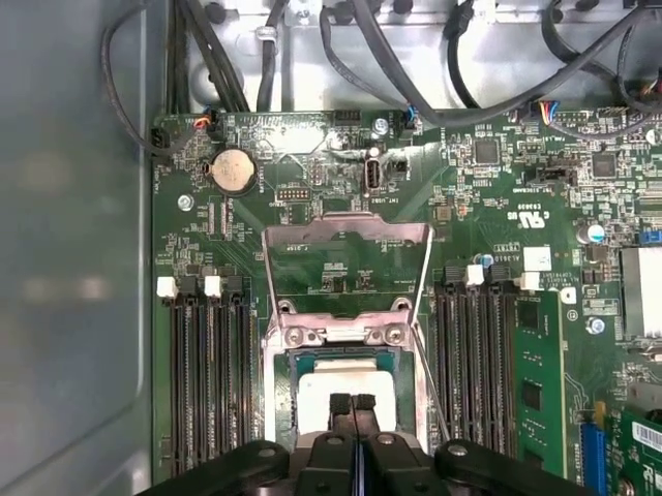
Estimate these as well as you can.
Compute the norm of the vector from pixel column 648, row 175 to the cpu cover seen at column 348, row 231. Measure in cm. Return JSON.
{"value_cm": 15.2}
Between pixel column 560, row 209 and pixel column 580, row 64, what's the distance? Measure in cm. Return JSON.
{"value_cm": 6.6}
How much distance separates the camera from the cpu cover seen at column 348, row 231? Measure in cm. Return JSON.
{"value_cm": 19.0}
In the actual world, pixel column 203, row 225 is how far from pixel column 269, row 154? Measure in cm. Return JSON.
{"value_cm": 4.7}
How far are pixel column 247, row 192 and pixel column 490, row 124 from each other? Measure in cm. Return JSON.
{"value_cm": 12.4}
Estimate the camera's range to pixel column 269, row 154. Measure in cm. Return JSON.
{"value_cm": 19.9}
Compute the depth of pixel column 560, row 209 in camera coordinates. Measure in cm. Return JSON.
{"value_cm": 19.9}
